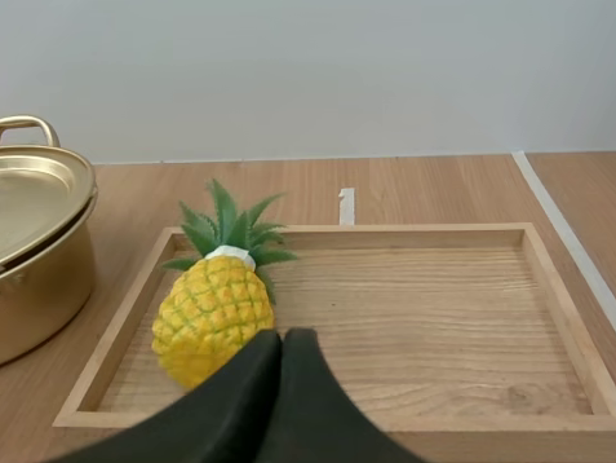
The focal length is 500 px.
Of the point at (602, 445) and the point at (514, 241), the one in front from the camera's view is the point at (602, 445).
The distance between the camera and the point at (186, 49) comes out to 17 inches.
Along the camera's viewing axis, the point at (282, 133) is 19 inches out.
